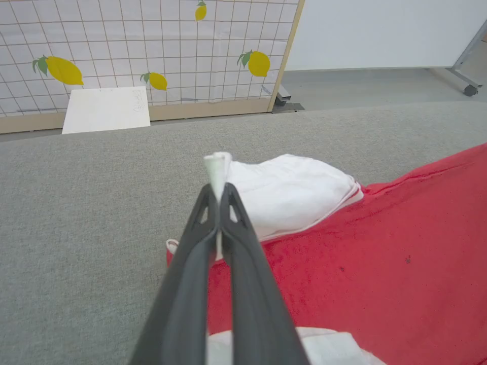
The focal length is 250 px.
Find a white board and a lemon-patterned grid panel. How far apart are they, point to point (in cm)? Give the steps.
White board: at (106, 109), depth ≈ 64.4 cm
Lemon-patterned grid panel: at (88, 46), depth ≈ 60.1 cm
Difference in the image plane ≈ 14.7 cm
Depth difference = 64.4 − 60.1 = 4.3 cm
Straight-line distance = √(difference in the image plane² + depth difference²) = √(14.7² + 4.3²) = 15.3 cm
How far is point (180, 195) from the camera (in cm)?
24.9
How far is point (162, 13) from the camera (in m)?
0.584
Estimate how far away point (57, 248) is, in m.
0.208
